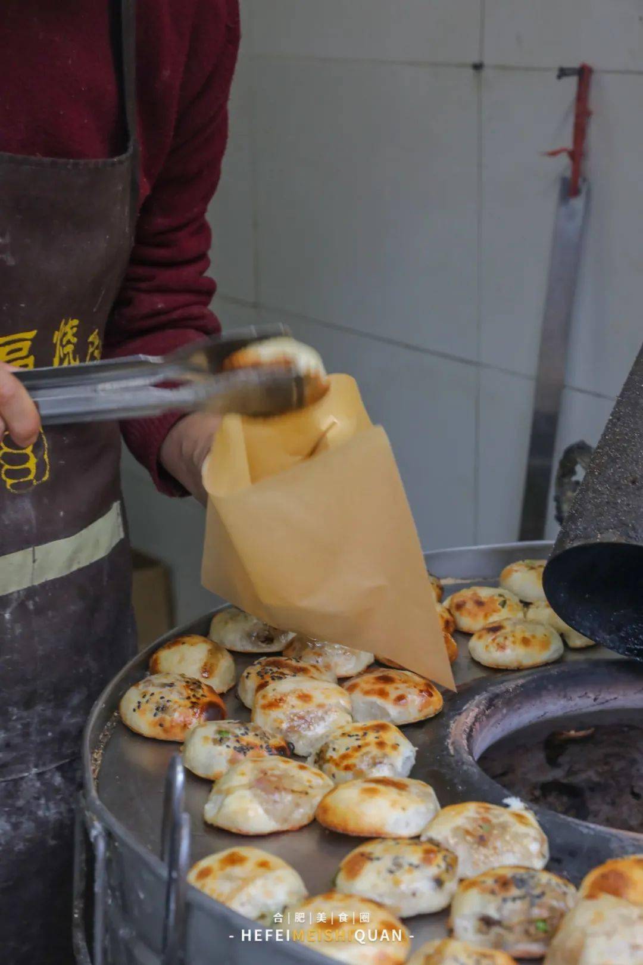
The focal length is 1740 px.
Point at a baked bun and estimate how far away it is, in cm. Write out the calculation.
Position in the image: (489, 837)
Edges: (425, 827), (549, 846)
Span in pixels = √((549 - 425)² + (846 - 827)²) = 125 px
Physical span ≈ 7.5 cm
Distance from the camera = focal length × physical span / span in pixels = 1740 × 7.5 / 125 = 104.4 cm
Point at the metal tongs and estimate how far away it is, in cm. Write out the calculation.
Position in the image: (166, 384)
Edges: (30, 393), (305, 375)
Span in pixels = √((305 - 30)² + (393 - 375)²) = 276 px
Physical span ≈ 17.9 cm
Distance from the camera = focal length × physical span / span in pixels = 1740 × 17.9 / 276 = 112.8 cm
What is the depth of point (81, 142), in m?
1.310
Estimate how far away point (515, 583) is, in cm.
135.0
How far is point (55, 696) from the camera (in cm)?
137.3
